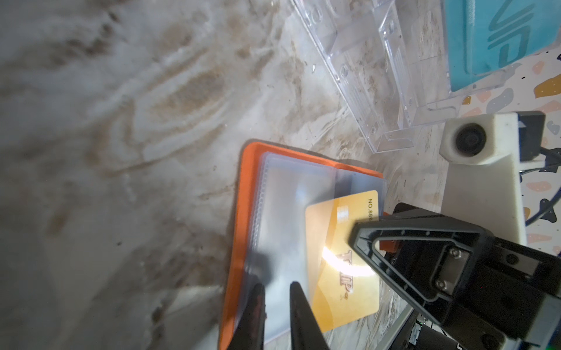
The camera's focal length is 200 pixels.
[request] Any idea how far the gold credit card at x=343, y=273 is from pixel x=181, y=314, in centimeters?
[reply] Just about 9.8 centimetres.
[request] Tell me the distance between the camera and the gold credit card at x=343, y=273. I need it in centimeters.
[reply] Approximately 13.2 centimetres.
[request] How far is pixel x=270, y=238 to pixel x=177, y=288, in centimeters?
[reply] 4.4 centimetres
